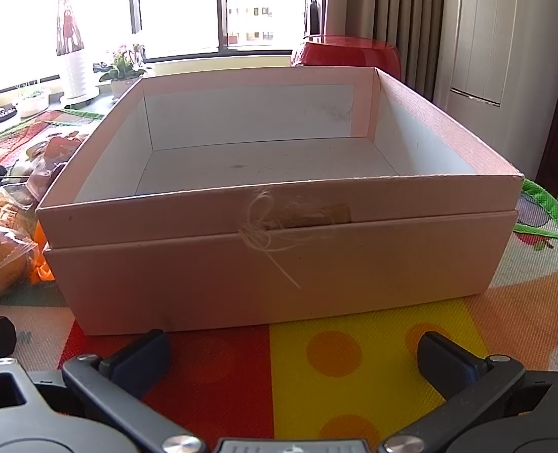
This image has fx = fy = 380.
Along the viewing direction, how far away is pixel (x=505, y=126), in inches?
30.4 in.
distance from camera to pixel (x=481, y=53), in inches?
28.4 in.
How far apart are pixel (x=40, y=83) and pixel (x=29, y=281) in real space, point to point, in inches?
130.7 in.
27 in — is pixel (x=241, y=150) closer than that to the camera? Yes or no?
Yes.
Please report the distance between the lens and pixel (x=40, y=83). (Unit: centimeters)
259.4 cm.
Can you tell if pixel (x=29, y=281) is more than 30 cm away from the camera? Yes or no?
No.
